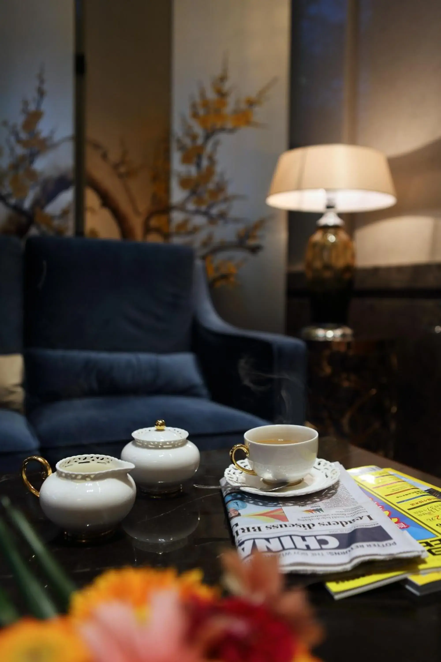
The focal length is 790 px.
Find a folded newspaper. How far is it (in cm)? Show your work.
Pixel: (317, 528)
Opposite edges: (230, 518), (420, 546)
Span in the image = sqrt((420 - 230)^2 + (546 - 518)^2) = 192 px
Actual span ≈ 23.7 cm
Distance from the camera = focal length * actual span / span in the image = 790 * 23.7 / 192 = 97.5 cm
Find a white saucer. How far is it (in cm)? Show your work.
Pixel: (304, 487)
Opposite edges: (226, 480), (338, 476)
Span in the image = sqrt((338 - 226)^2 + (480 - 476)^2) = 112 px
Actual span ≈ 16.2 cm
Distance from the camera = focal length * actual span / span in the image = 790 * 16.2 / 112 = 114.3 cm
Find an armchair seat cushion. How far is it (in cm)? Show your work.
Pixel: (134, 417)
Opposite edges: (31, 421), (265, 421)
Span in the image = 265 - 31 = 234 px
Actual span ≈ 54.7 cm
Distance from the camera = focal length * actual span / span in the image = 790 * 54.7 / 234 = 184.7 cm
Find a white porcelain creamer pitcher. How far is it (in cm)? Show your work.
Pixel: (85, 492)
Opposite edges: (27, 487), (134, 496)
Span in the image = sqrt((134 - 27)^2 + (496 - 487)^2) = 107 px
Actual span ≈ 13.4 cm
Distance from the camera = focal length * actual span / span in the image = 790 * 13.4 / 107 = 98.9 cm
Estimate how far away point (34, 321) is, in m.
2.205
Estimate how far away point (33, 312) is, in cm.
221.0
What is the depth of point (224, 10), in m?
2.792
